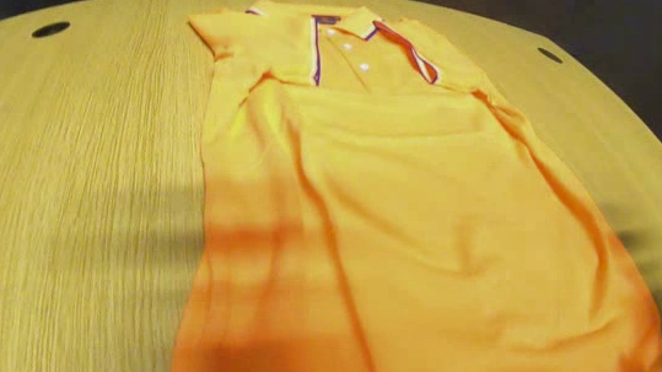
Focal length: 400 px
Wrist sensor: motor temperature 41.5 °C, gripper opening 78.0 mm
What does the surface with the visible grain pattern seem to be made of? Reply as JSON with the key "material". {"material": "wood"}
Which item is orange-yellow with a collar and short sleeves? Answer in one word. Shirt
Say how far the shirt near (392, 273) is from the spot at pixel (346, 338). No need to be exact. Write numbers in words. six centimetres
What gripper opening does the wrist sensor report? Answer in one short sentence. The reported gripper opening is 78.0 mm.
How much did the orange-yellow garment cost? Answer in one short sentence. I can't tell its price from the photo.
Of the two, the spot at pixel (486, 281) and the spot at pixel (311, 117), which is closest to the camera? the spot at pixel (486, 281)
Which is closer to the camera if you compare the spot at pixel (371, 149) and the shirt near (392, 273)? the shirt near (392, 273)
